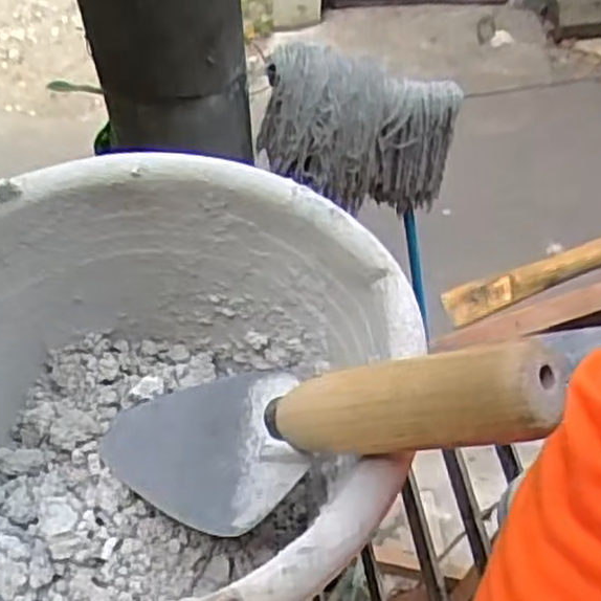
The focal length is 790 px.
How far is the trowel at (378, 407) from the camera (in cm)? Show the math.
Endpoints: (125, 485), (566, 360)
Real size ≈ 21.9 cm
Size in pixels = sqrt((566 - 125)^2 + (485 - 360)^2) = 458 px
Depth = focal length * real size / size in pixels = 790 * 21.9 / 458 = 37.8 cm
